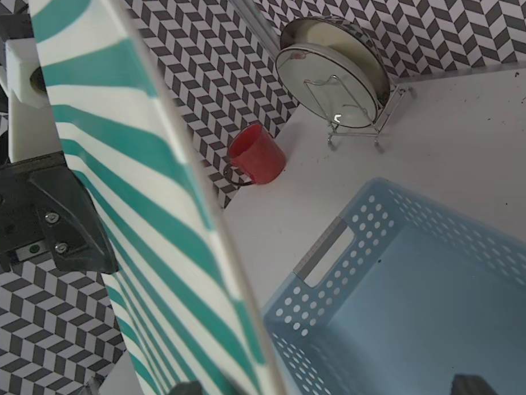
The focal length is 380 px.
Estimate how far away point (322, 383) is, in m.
0.39
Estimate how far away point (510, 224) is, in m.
0.40
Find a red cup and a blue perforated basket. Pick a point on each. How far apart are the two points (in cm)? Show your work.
Red cup: pixel (258, 155), depth ≈ 67.9 cm
Blue perforated basket: pixel (436, 301), depth ≈ 38.7 cm
Offset in the image plane ≈ 25.0 cm
Depth offset = 67.9 - 38.7 = 29.2 cm
Straight-line distance = √(offset in the image plane² + depth offset²) = √(25.0² + 29.2²) = 38.4 cm
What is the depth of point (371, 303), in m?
0.43
